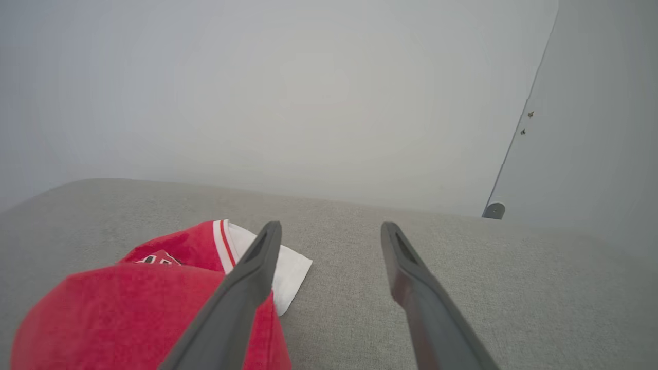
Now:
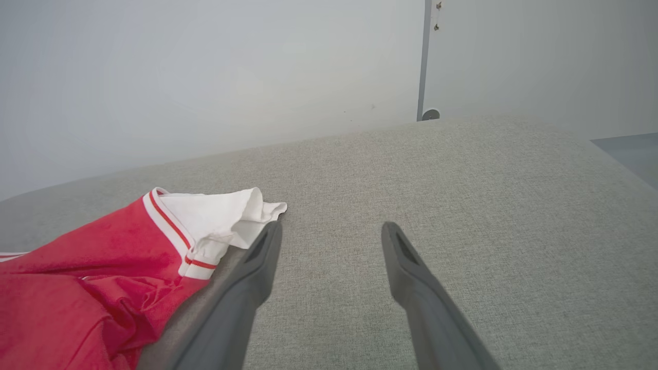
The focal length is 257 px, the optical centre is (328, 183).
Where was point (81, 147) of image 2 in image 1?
[166, 150]
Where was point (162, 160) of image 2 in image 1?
[230, 181]
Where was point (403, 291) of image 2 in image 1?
on the gripper
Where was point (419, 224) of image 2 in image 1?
[504, 348]
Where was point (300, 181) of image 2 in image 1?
[377, 256]
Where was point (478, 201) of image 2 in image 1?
[567, 338]
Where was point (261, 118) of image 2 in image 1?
[332, 171]
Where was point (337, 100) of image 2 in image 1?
[409, 174]
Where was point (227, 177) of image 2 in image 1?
[304, 228]
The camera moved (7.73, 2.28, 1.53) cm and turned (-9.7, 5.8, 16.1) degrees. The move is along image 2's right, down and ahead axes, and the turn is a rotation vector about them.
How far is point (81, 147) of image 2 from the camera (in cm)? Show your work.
Same point in image 1: (166, 150)
Lens distortion: too large to triangulate
Estimated depth ≈ 59.0 cm
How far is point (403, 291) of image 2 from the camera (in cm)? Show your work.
Same point in image 1: it moves with the camera, so can't triangulate
Estimated depth ≈ 8.3 cm
